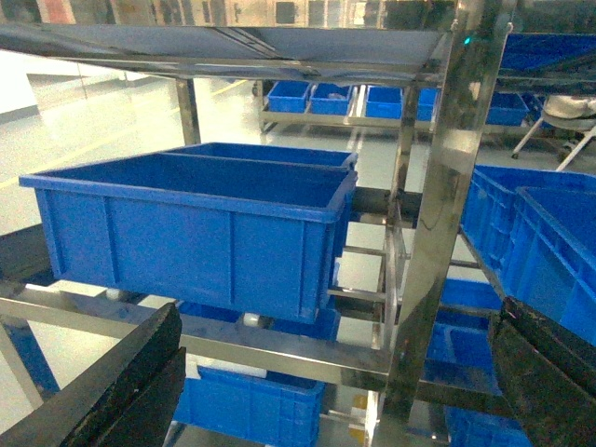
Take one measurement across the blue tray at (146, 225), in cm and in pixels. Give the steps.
Real size ~ 44.1 cm
Endpoints: (42, 214), (332, 247)
Size in the image = sqrt((332 - 42)**2 + (247 - 214)**2) = 292 px
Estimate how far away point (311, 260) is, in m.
0.496
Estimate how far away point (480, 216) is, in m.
0.861
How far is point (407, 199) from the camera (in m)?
1.153
